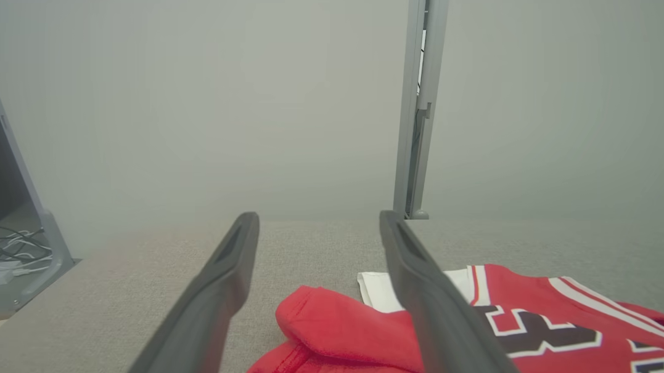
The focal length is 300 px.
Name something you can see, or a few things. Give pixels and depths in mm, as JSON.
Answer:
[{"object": "bunched red cloth", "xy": [348, 333], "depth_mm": 198}]

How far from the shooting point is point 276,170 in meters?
0.734

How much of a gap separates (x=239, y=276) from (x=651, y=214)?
1.067m

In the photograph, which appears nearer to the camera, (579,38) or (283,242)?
(283,242)

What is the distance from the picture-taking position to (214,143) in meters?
0.715

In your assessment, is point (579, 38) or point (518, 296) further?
point (579, 38)

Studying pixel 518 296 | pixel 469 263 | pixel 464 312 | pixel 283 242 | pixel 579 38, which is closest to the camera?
pixel 464 312

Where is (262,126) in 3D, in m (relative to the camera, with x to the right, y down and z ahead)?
(-0.160, -0.137, 0.695)

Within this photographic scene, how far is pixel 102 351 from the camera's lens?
24.2cm

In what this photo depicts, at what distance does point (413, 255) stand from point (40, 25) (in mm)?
932

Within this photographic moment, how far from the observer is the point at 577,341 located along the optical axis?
17.2cm

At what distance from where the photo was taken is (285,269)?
1.123ft

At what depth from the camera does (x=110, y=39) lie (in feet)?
2.079

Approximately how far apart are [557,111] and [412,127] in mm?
314

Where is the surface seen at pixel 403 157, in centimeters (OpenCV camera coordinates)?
(16.7, -6.8, 71.5)

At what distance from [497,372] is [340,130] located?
0.659 metres

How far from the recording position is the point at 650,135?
67.2 centimetres

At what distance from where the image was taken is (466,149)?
706mm
